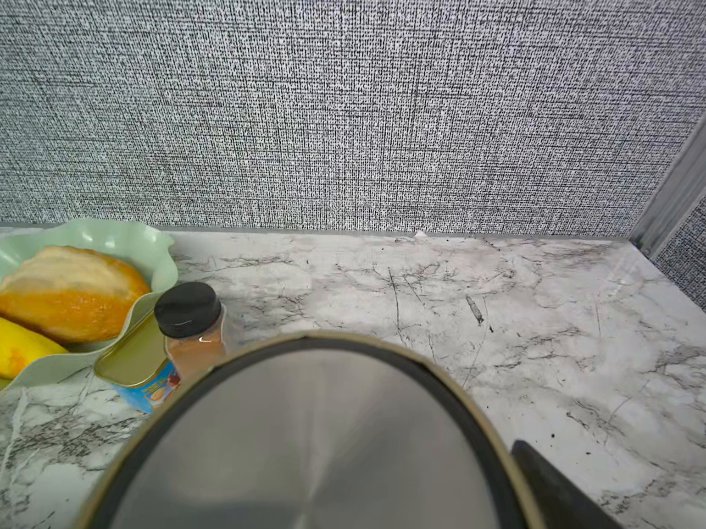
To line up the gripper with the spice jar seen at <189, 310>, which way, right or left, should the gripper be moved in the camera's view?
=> Left.
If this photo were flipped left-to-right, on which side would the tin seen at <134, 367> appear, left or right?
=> Right.
